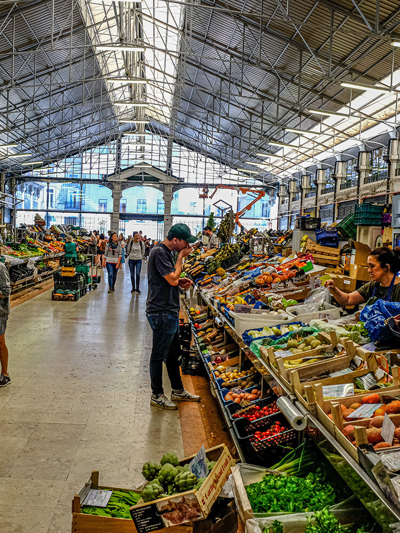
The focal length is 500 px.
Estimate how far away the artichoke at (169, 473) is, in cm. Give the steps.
Endpoints: (172, 465), (162, 484)
Actual size ≈ 10.9 cm
Apparent size = √((172 - 162)² + (484 - 465)²) = 21 px
Distance = focal length · actual size / apparent size = 500 · 10.9 / 21 = 259.5 cm
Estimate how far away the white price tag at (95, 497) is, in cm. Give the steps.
Endpoints: (81, 504), (112, 491)
Actual size ≈ 15.3 cm
Apparent size = √((112 - 81)² + (504 - 491)²) = 34 px
Distance = focal length · actual size / apparent size = 500 · 15.3 / 34 = 225.0 cm
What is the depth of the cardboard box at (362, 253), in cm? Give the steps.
Endpoints: (361, 242), (361, 265)
Actual size ≈ 28.8 cm
Apparent size = 265 - 242 = 23 px
Distance = focal length · actual size / apparent size = 500 · 28.8 / 23 = 626.1 cm
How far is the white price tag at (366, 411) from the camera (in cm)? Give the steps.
Endpoints: (345, 417), (382, 404)
Actual size ≈ 18.1 cm
Apparent size = √((382 - 345)² + (417 - 404)²) = 39 px
Distance = focal length · actual size / apparent size = 500 · 18.1 / 39 = 232.1 cm
